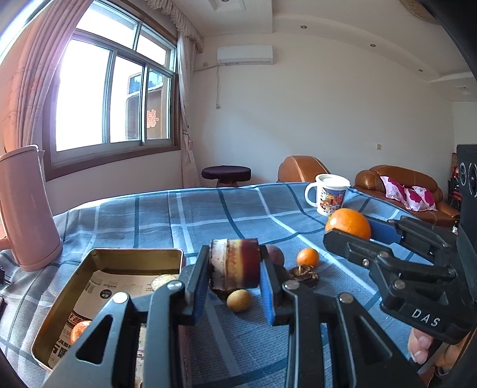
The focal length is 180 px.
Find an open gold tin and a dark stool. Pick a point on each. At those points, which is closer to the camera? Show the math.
Open gold tin: pixel (134, 252), depth ≈ 21.9 cm
Dark stool: pixel (226, 173), depth ≈ 206.7 cm
Depths: 21.9 < 206.7
Closer to the camera: open gold tin
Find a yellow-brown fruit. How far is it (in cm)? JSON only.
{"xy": [239, 300], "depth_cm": 18.1}
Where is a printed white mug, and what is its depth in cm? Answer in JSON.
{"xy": [329, 194], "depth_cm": 42.0}
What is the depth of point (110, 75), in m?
0.942
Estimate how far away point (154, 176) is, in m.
1.805
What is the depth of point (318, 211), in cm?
47.3
